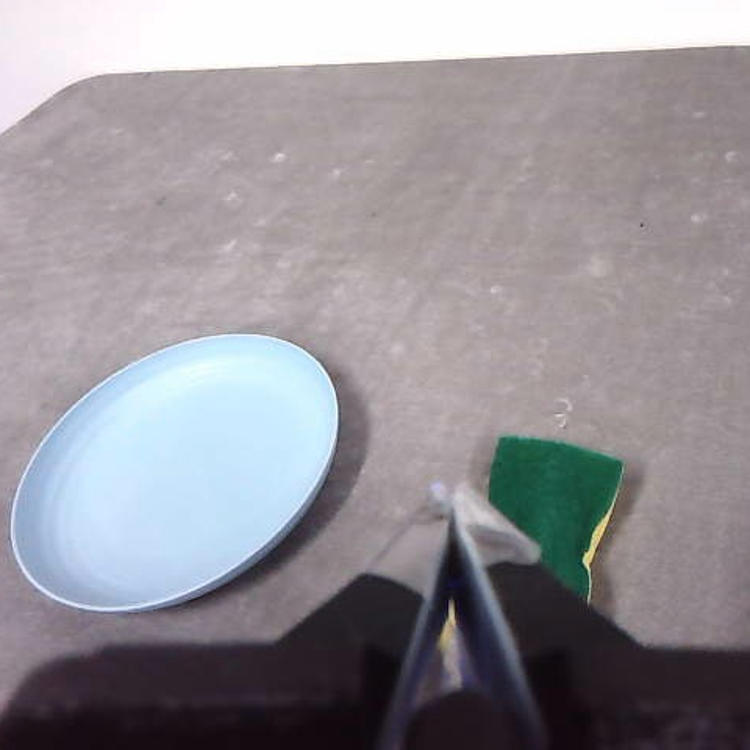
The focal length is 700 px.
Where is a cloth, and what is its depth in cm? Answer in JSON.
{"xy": [557, 494], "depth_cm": 35.0}
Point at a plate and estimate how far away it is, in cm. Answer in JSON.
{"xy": [178, 466], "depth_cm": 44.7}
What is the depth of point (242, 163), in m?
0.714
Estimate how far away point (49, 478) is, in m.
0.441
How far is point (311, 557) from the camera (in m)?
0.390
